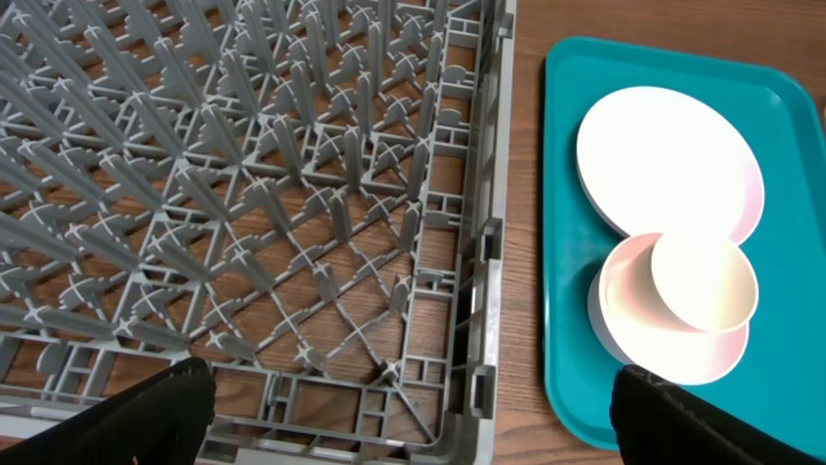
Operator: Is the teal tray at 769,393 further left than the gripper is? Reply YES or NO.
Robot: NO
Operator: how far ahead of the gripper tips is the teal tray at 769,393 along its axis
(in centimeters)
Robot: roughly 18.8 centimeters
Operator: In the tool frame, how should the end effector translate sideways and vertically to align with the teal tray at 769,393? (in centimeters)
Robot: right 30.3 centimeters, down 20.5 centimeters
